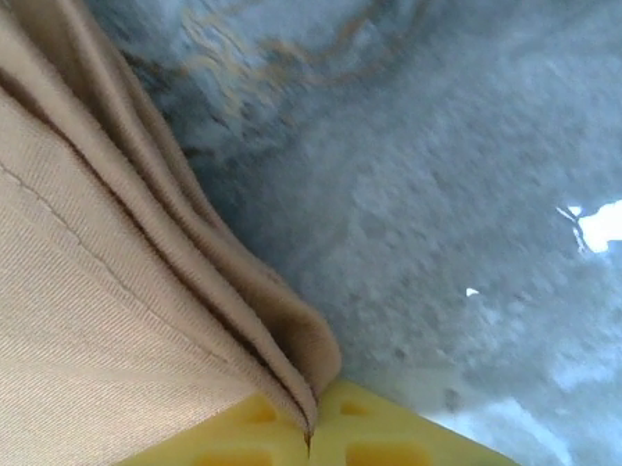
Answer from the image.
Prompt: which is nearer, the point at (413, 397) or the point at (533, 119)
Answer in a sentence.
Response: Between the point at (533, 119) and the point at (413, 397), the nearer to the camera turns out to be the point at (533, 119).

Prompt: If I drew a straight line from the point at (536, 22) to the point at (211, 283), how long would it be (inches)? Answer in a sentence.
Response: As the crow flies, the point at (536, 22) to the point at (211, 283) is 2.1in.

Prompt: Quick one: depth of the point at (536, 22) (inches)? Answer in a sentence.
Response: In this image, the depth of the point at (536, 22) is roughly 2.5in.

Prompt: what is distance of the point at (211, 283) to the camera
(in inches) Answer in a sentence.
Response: The camera sees the point at (211, 283) at a depth of 3.1in.

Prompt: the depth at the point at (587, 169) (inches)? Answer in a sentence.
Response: Seen from the camera, the point at (587, 169) lies at a depth of 2.8in.

